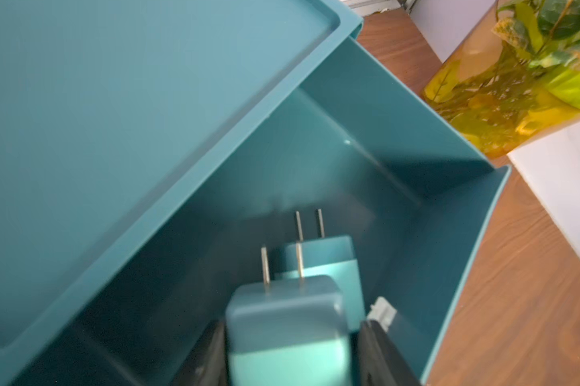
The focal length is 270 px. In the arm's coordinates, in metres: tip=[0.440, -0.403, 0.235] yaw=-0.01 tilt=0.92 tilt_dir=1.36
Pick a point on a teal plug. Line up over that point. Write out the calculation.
Teal plug: pixel (284, 311)
Spot straight below the gripper: (300, 315)
Error right in the picture ≈ -0.009 m
Error up in the picture ≈ 0.002 m
Picture right, in the arm's axes = (cos(yaw), sin(yaw)) = (cos(-0.01), sin(-0.01)) = (1.000, -0.010)
Picture up, in the arm's axes = (-sin(yaw), cos(yaw)) = (0.010, 1.000)
Move = error right * picture right + error up * picture up = -0.009 * (1.000, -0.010) + 0.002 * (0.010, 1.000) = (-0.009, 0.002) m
New position = tip + move = (0.440, -0.403) + (-0.009, 0.002) = (0.431, -0.401) m
Distance to move = sqrt((-0.009)^2 + 0.002^2) = 0.009 m
Lined up to begin with (within 0.02 m)? 0.009 < 0.02, so yes
